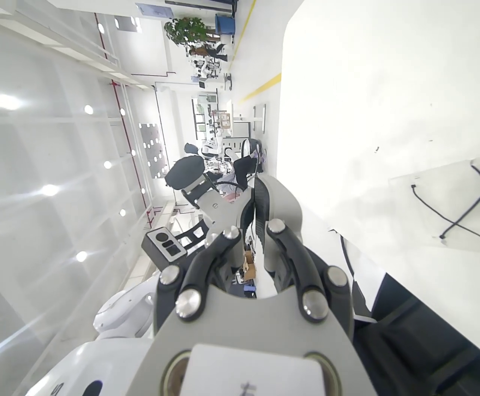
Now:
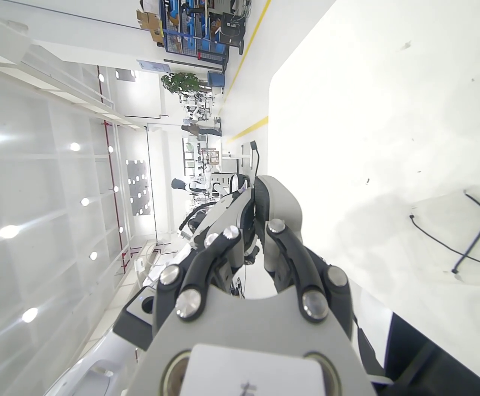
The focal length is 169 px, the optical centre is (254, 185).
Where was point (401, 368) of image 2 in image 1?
[385, 313]
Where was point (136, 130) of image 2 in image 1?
[145, 90]
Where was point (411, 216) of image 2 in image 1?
[413, 185]
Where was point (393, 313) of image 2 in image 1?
[386, 273]
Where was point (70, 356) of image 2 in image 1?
[114, 288]
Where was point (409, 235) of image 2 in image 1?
[408, 203]
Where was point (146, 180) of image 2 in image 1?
[160, 144]
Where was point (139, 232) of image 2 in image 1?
[159, 193]
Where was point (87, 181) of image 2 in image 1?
[106, 145]
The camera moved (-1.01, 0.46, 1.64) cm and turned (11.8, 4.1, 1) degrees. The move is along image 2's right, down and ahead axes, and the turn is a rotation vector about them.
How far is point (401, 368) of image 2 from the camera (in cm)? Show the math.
Same point in image 1: (385, 313)
Lens distortion: small
With the camera's turn undone = (385, 313) rotated by (-11.8, -4.1, -1) degrees = (393, 366)
Parallax in x = 393 − 401 = -8 px, too small to triangulate
Depth by eye ≈ 53.8 cm
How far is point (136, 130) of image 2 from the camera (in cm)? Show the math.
Same point in image 1: (145, 90)
Lens distortion: small
With the camera's turn undone = (145, 90) rotated by (-11.8, -4.1, -1) degrees = (136, 130)
Parallax in x = 136 − 136 = 0 px, too small to triangulate
Depth by eye ≈ 654.0 cm
